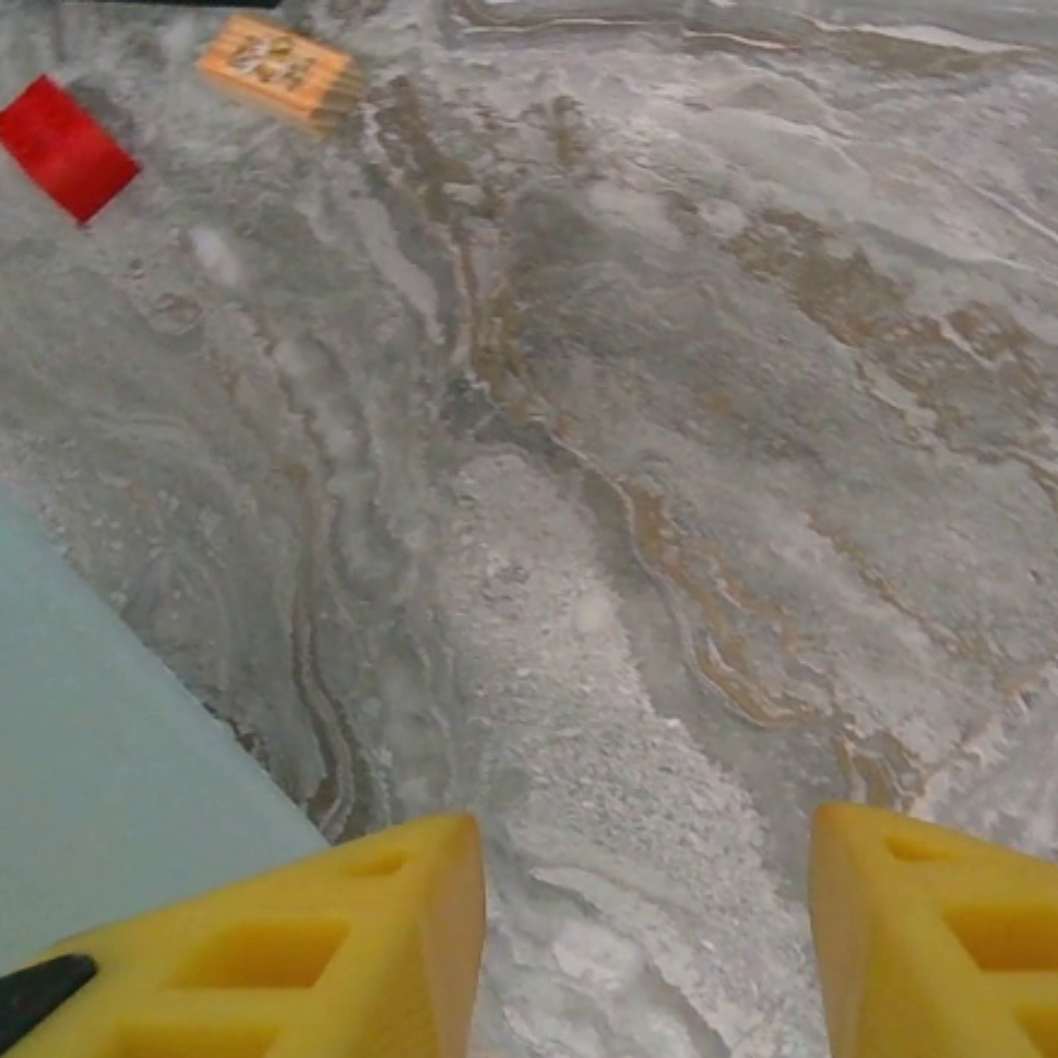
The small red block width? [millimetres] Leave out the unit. 33
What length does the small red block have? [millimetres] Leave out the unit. 53
